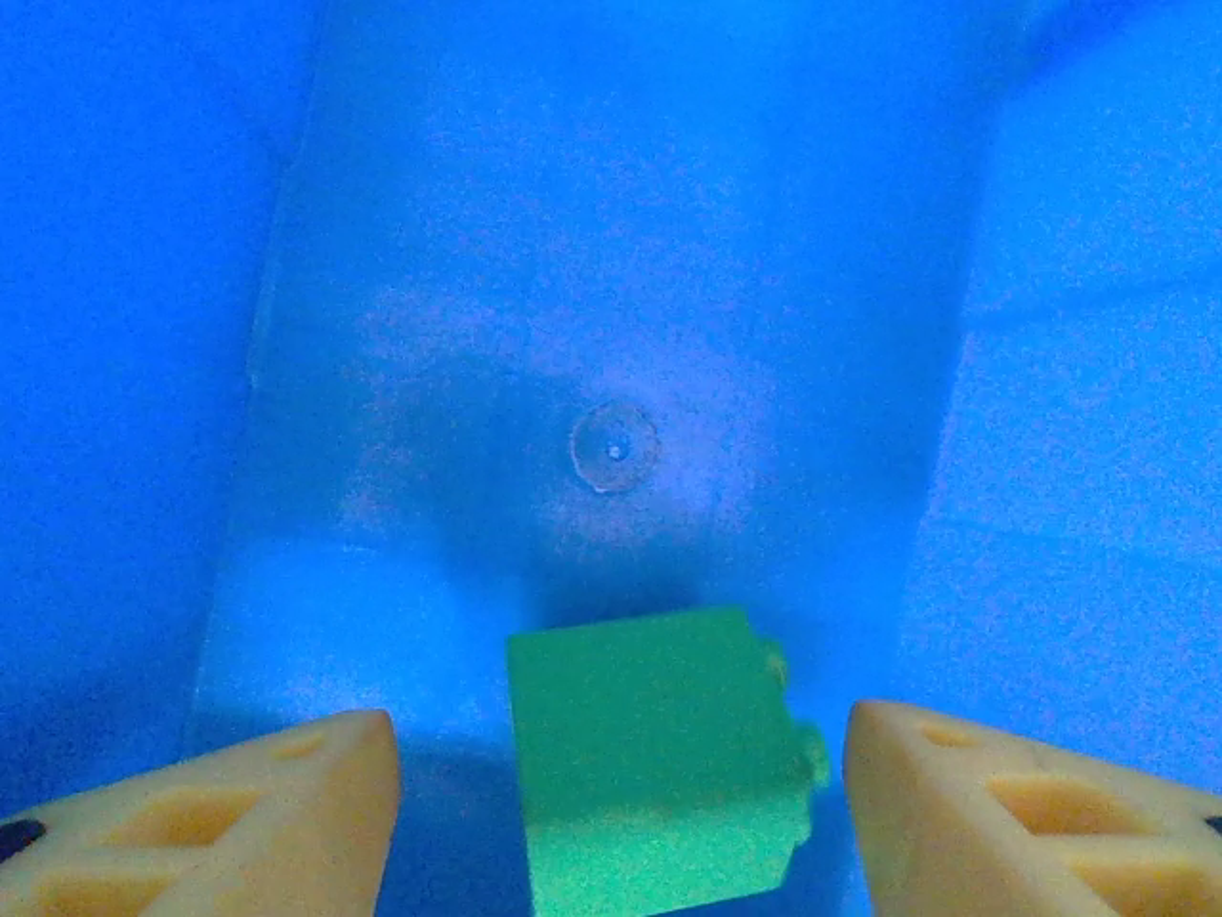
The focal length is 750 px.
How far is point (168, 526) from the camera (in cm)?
10.5
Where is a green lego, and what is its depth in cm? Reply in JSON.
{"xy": [659, 812], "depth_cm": 9.3}
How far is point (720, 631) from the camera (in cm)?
11.1
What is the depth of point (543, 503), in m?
0.133
